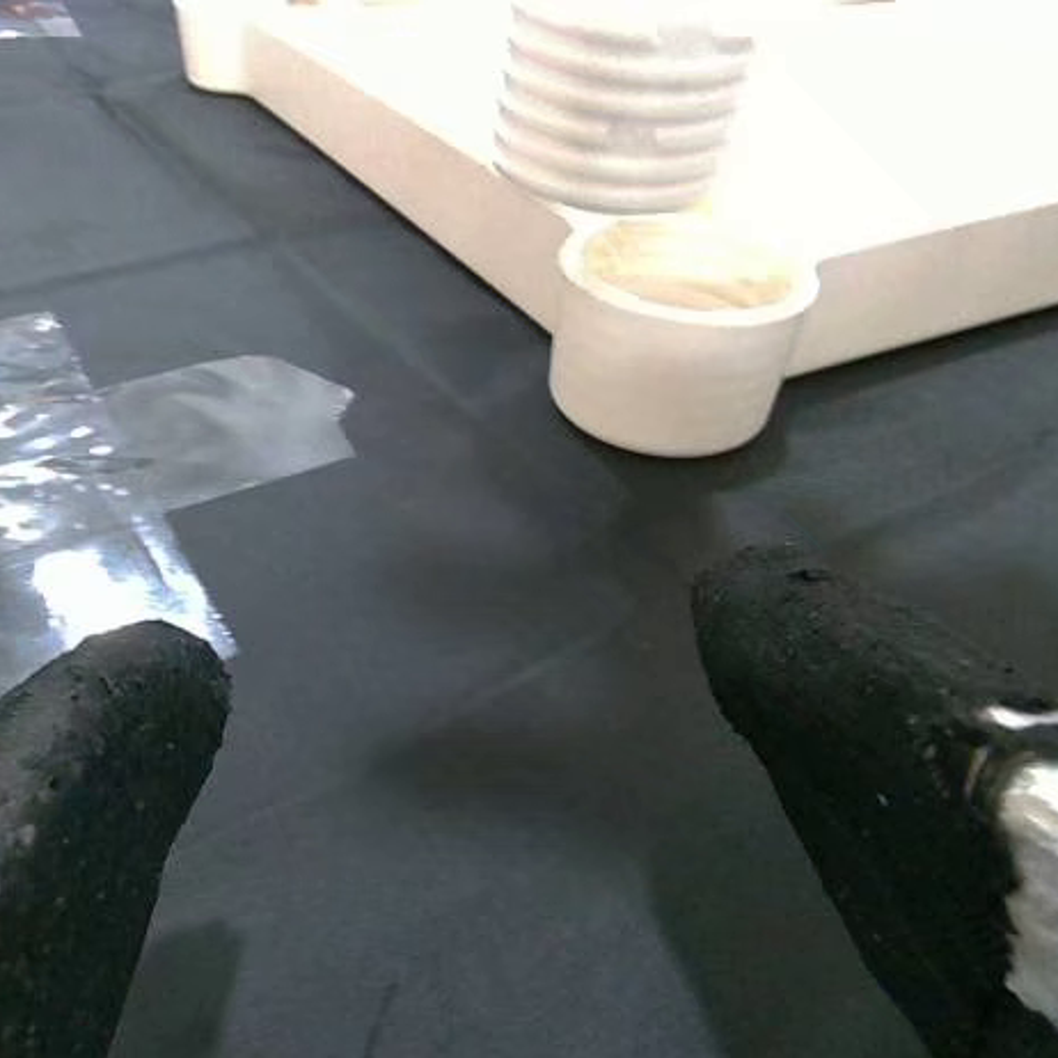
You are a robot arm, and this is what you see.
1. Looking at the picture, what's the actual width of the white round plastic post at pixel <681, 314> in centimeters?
About 5.4 cm.
